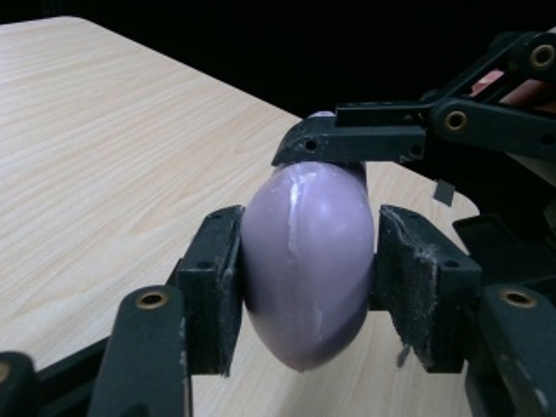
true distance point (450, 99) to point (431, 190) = 35 cm
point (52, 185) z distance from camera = 29 cm
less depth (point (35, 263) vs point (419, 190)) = point (35, 263)
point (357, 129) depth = 10 cm
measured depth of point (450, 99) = 9 cm
